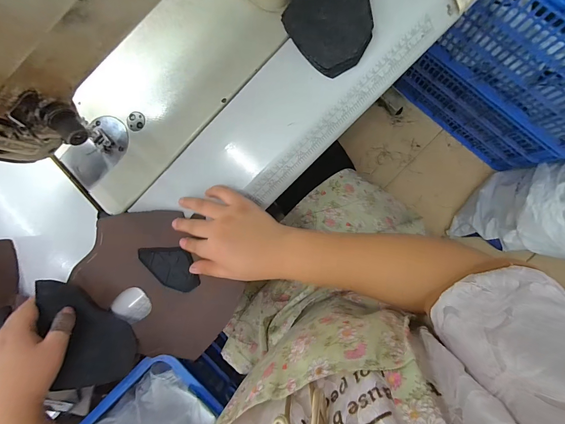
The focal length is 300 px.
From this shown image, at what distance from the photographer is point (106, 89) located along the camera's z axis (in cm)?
39.9

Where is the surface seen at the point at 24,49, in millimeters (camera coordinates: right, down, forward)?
(-177, -112, 205)

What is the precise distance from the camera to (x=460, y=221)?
947 mm

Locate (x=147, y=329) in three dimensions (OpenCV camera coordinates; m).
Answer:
(-0.175, 0.153, 0.390)

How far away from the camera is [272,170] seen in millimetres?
375

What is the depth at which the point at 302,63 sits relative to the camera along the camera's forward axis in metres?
0.357

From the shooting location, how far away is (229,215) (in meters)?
0.330

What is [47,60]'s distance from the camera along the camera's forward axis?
0.758ft

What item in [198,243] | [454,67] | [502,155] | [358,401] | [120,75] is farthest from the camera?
[502,155]

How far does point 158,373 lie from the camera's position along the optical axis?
0.562 meters

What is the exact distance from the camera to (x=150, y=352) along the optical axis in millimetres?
394

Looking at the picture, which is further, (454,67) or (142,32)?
(454,67)

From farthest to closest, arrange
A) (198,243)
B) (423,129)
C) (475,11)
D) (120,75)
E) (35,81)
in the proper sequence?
1. (423,129)
2. (475,11)
3. (120,75)
4. (198,243)
5. (35,81)

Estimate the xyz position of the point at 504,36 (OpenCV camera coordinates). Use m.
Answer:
(0.420, -0.333, 0.568)

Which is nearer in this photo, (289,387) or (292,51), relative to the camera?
(289,387)

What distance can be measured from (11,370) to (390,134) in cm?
103.6

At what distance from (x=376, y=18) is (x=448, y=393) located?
1.205 feet

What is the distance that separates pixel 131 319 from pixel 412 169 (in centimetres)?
91.2

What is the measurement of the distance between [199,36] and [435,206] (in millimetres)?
871

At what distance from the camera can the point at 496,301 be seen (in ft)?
0.769

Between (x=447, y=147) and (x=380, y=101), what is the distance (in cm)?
26.3

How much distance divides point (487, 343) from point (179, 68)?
42.4cm

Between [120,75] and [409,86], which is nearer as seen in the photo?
[120,75]
